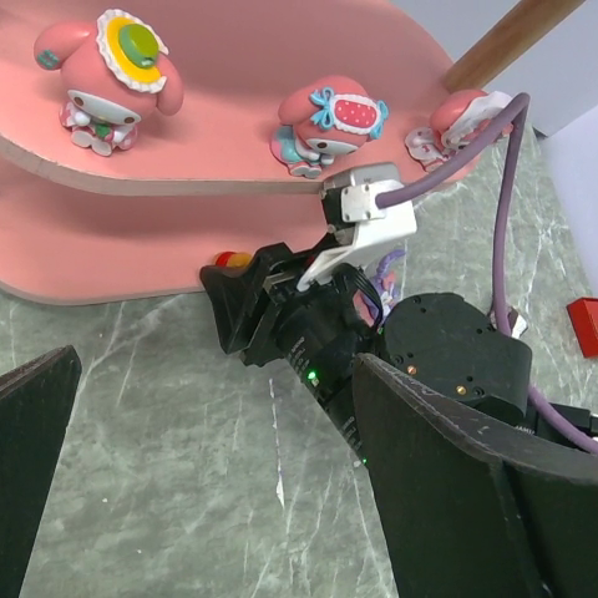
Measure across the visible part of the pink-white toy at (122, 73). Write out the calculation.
Real span ≈ 4.2 cm
Opposite edges: (68, 95), (166, 57)
Apparent span = √((166 − 68)² + (95 − 57)²) = 105 px
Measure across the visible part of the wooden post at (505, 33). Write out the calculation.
Real span ≈ 2.8 cm
Opposite edges: (497, 23), (522, 53)
Apparent span = √((522 − 497)² + (53 − 23)²) = 39 px
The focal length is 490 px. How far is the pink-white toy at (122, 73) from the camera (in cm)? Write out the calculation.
Distance from the camera = focal length × real span / apparent span = 490 × 4.2 / 105 = 19.6 cm
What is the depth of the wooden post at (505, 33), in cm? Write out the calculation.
Distance from the camera = focal length × real span / apparent span = 490 × 2.8 / 39 = 35.2 cm
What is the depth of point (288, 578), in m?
0.394
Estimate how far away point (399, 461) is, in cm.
10.7
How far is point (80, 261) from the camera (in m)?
0.383
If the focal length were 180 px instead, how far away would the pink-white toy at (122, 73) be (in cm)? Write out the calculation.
Distance from the camera = focal length × real span / apparent span = 180 × 4.2 / 105 = 7.2 cm
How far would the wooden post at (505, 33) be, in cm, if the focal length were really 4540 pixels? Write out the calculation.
Distance from the camera = focal length × real span / apparent span = 4540 × 2.8 / 39 = 325.9 cm
